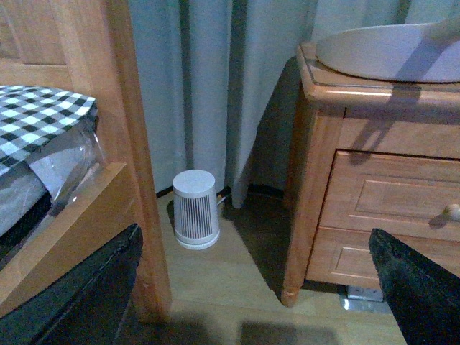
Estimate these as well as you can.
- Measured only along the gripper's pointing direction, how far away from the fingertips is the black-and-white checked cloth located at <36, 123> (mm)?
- 185 mm.
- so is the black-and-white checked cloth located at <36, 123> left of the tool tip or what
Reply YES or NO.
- YES.
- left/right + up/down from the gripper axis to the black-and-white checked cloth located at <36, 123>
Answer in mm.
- Left: 195 mm, then down: 23 mm.
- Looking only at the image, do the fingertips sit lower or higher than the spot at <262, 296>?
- Higher.
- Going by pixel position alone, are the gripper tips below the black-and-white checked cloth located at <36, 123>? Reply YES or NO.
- YES.
